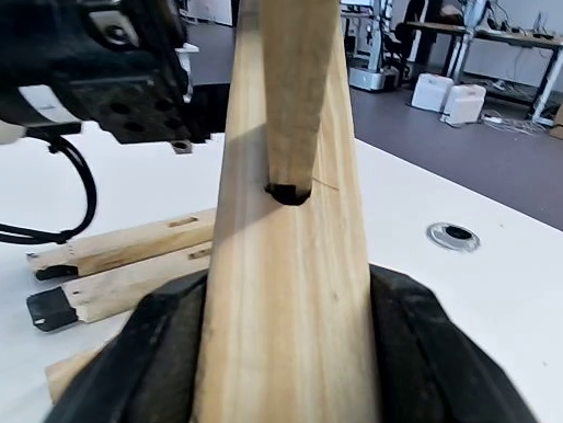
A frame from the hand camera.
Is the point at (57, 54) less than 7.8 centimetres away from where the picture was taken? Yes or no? no
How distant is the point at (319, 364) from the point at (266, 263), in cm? 2.7 centimetres
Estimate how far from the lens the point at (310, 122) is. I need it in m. 0.070 metres
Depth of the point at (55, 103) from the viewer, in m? 0.145 metres
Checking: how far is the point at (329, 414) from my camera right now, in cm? 6.7 centimetres
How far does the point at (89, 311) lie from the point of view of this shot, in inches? 9.5 inches
